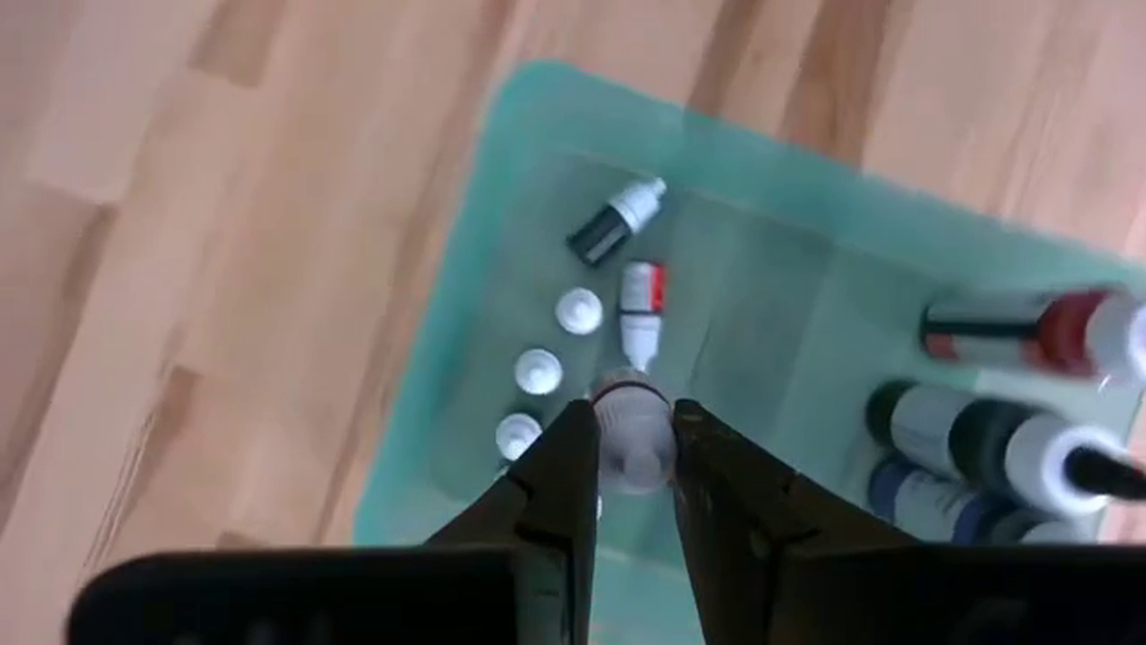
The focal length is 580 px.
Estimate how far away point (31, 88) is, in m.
0.254
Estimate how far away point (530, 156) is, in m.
0.262
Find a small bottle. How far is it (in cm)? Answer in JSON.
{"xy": [631, 208], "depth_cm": 24.5}
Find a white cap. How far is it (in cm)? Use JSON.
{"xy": [539, 366], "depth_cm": 22.4}
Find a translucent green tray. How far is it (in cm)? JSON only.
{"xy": [810, 251], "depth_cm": 26.9}
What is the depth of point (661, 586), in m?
0.267
